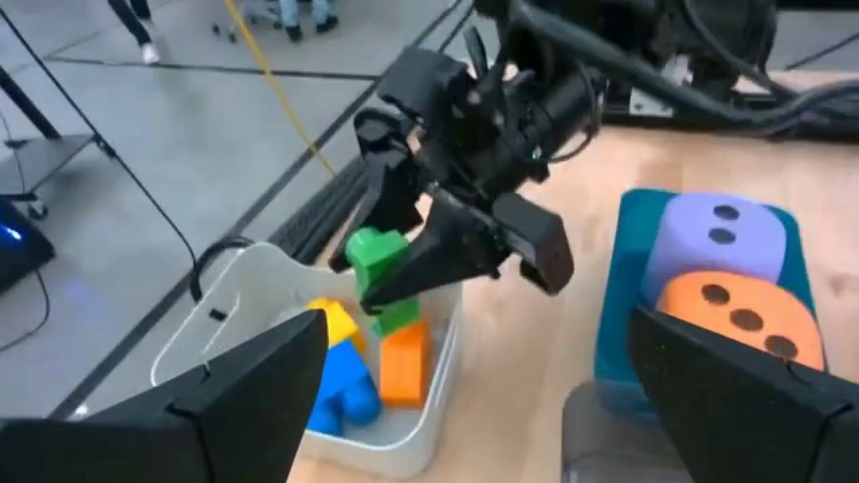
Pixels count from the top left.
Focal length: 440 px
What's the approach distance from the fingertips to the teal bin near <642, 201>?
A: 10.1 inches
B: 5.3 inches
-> A
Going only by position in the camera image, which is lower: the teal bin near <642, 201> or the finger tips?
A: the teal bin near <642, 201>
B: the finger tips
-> B
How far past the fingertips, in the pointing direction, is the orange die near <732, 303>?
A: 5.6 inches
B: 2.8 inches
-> A
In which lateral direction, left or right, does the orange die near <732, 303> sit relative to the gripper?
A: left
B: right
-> B
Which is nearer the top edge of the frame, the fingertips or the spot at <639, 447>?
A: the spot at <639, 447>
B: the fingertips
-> B
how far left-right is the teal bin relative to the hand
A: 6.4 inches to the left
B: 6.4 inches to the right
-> B
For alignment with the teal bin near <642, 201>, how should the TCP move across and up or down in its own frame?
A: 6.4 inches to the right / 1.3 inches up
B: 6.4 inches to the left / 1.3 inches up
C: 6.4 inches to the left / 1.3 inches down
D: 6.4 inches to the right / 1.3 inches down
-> D
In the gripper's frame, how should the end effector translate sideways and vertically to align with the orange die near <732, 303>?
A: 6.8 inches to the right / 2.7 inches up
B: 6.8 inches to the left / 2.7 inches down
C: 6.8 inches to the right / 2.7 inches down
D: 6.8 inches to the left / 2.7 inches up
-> C
